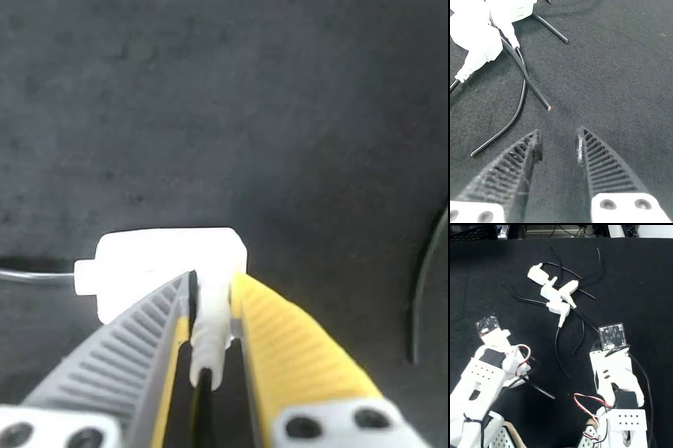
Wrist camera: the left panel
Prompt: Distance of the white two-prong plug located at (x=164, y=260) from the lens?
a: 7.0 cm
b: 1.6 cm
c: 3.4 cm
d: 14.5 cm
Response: d: 14.5 cm

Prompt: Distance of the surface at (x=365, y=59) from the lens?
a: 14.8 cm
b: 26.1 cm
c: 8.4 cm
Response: a: 14.8 cm

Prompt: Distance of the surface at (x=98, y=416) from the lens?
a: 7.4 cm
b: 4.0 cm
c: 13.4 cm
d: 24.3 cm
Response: a: 7.4 cm

